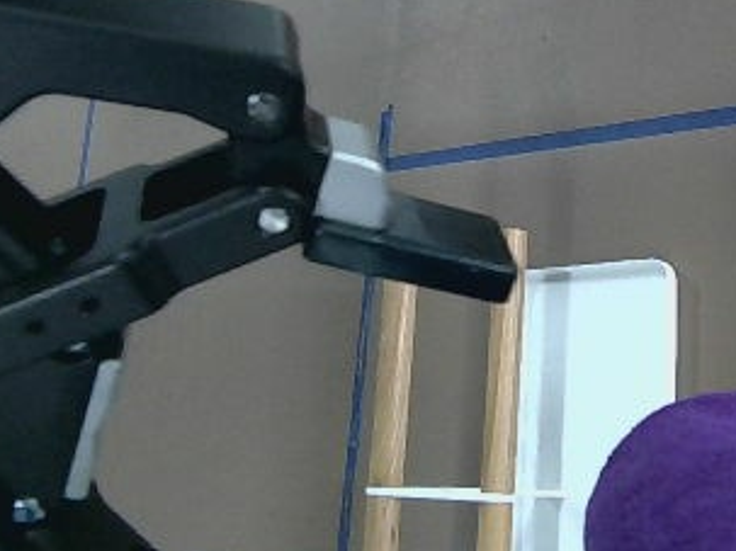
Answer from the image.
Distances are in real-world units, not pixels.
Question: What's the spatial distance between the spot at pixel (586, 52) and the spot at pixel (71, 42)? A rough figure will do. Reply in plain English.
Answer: roughly 490 mm

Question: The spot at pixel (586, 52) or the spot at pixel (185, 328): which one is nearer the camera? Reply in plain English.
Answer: The spot at pixel (586, 52) is the nearer one.

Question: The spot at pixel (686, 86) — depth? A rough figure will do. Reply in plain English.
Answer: I'd estimate 578 mm.

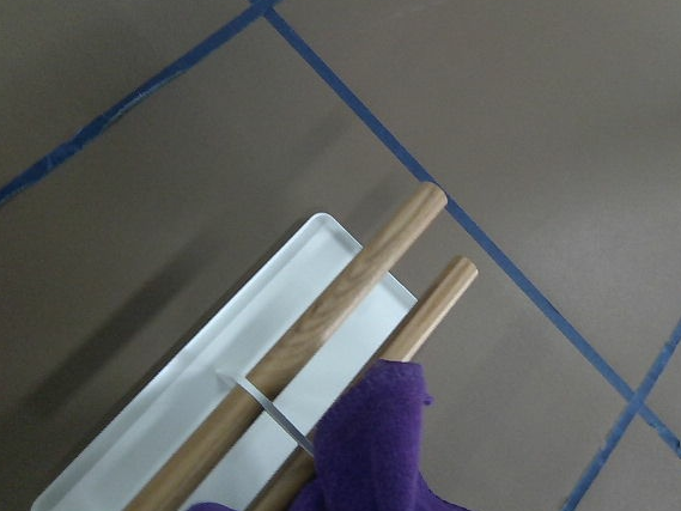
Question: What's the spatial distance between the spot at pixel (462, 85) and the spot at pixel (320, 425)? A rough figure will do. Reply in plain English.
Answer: roughly 328 mm

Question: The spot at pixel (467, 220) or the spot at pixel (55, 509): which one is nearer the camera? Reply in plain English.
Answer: The spot at pixel (55, 509) is the nearer one.

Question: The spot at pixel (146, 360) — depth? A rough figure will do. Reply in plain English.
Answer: I'd estimate 339 mm.

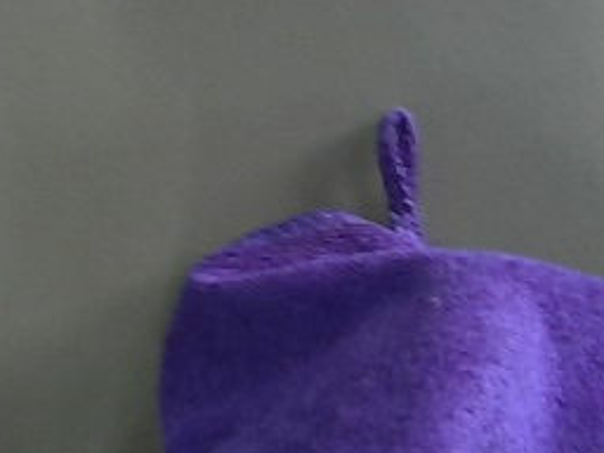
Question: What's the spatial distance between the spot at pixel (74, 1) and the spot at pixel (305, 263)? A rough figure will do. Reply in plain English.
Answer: roughly 82 mm

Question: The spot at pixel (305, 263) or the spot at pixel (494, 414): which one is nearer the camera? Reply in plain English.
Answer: The spot at pixel (494, 414) is the nearer one.

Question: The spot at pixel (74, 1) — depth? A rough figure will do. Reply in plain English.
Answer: I'd estimate 251 mm.

